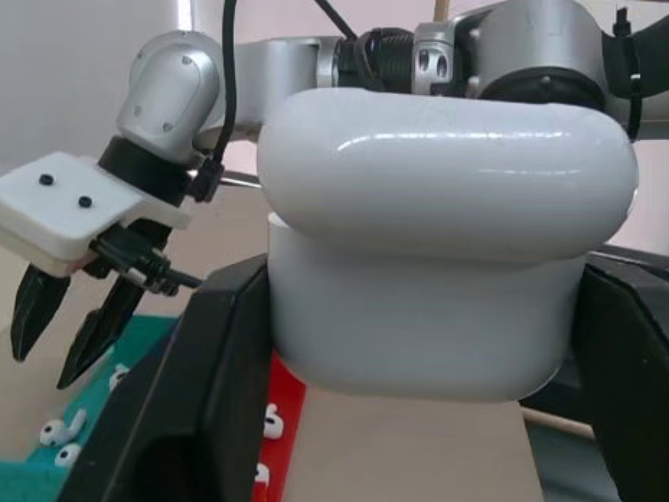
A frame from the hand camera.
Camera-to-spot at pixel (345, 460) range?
31.1 cm

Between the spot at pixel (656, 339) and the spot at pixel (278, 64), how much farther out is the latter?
24.1 cm

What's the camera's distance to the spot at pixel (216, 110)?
31.7 cm

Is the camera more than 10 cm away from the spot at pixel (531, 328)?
Nope

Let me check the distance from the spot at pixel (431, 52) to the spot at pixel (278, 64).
8.2 cm

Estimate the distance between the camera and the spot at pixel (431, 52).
29.2 cm

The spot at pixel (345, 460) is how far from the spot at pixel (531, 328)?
24.8 cm

